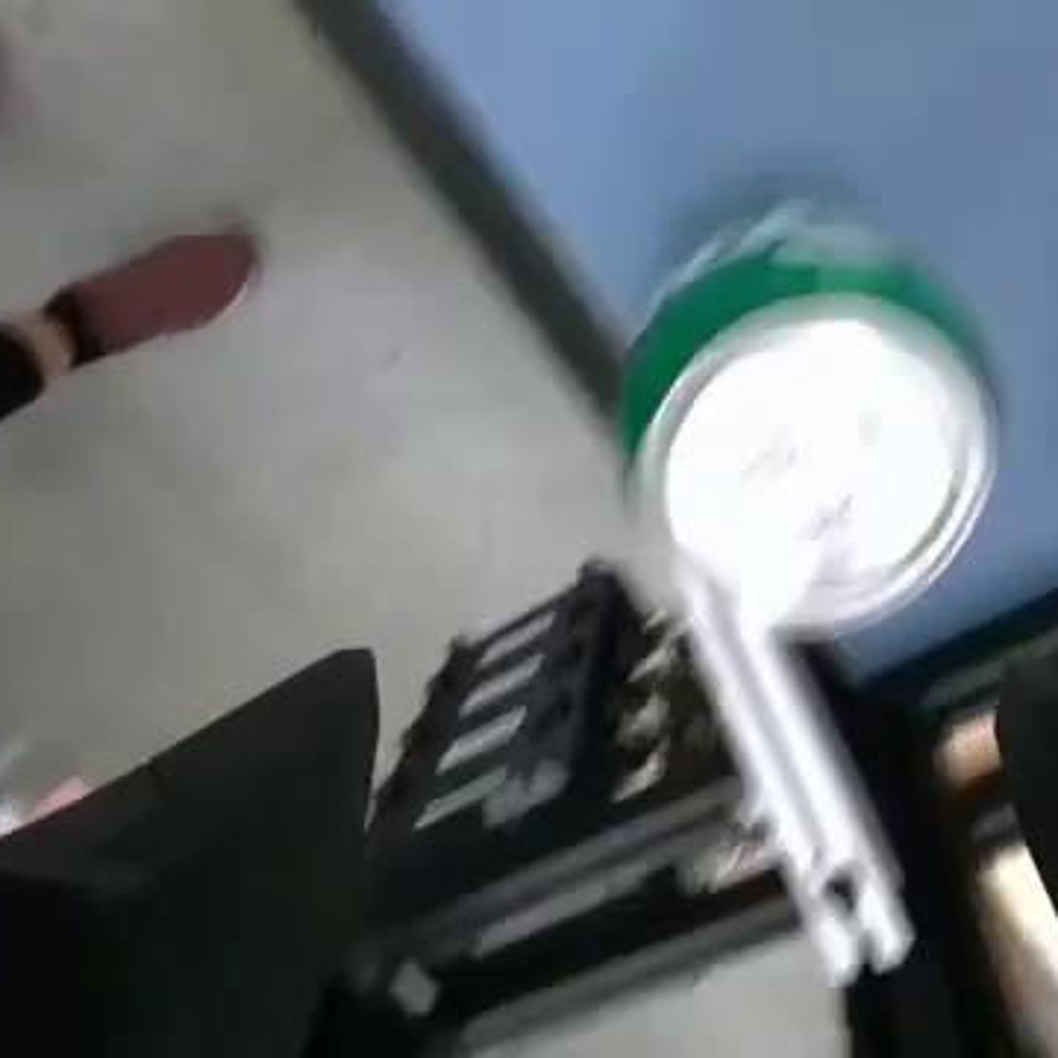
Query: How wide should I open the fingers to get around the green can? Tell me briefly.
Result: About 0.066 m, judging by the image.
